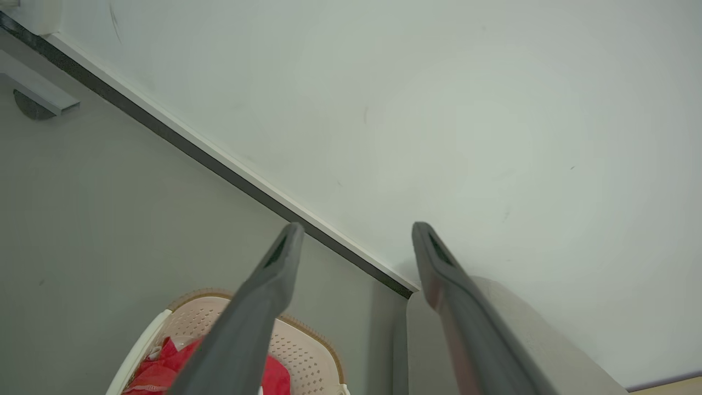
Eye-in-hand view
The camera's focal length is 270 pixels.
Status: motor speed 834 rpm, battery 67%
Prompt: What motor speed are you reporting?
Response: My motor speed is 834 rpm.

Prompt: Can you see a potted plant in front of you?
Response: No, there isn't one.

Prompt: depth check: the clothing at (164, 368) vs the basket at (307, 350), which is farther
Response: That's the basket.

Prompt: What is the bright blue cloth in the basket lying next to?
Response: The cloth is red, not blue.

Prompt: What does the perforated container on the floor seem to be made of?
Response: It seems to be made of plastic.

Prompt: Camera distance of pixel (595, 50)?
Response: Close to 17.1 in.

